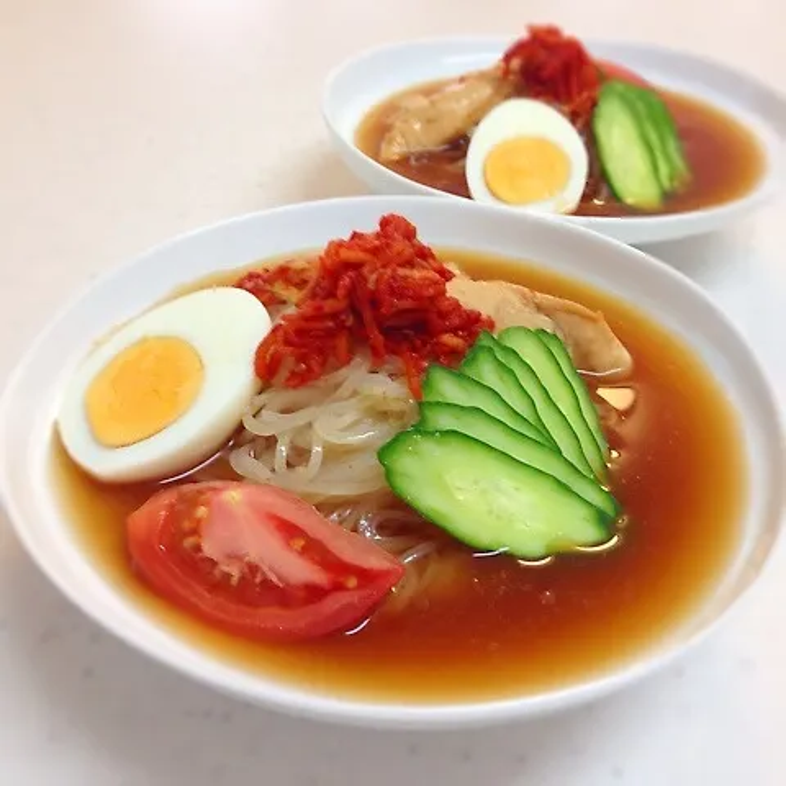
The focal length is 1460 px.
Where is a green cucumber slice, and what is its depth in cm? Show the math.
Pixel: (488, 496)
Endpoints: (379, 452), (605, 541)
Size in the image = sqrt((605 - 379)^2 + (541 - 452)^2) = 243 px
Real size ≈ 5.6 cm
Depth = focal length * real size / size in the image = 1460 * 5.6 / 243 = 33.6 cm
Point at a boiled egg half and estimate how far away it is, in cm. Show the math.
Pixel: (164, 387)
Endpoints: (77, 462), (261, 303)
Size in the image = sqrt((261 - 77)^2 + (462 - 303)^2) = 243 px
Real size ≈ 6.1 cm
Depth = focal length * real size / size in the image = 1460 * 6.1 / 243 = 36.7 cm
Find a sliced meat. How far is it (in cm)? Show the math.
Pixel: (549, 318)
Endpoints: (452, 279), (631, 359)
Size in the image = sqrt((631 - 452)^2 + (359 - 279)^2) = 196 px
Real size ≈ 5.3 cm
Depth = focal length * real size / size in the image = 1460 * 5.3 / 196 = 39.5 cm
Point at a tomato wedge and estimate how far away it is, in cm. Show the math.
Pixel: (257, 560)
Endpoints: (126, 528), (385, 593)
Size in the image = sqrt((385 - 126)^2 + (593 - 528)^2) = 267 px
Real size ≈ 6.0 cm
Depth = focal length * real size / size in the image = 1460 * 6.0 / 267 = 32.8 cm
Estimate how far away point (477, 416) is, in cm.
34.4
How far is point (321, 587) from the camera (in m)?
0.322
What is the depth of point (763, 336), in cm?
44.0
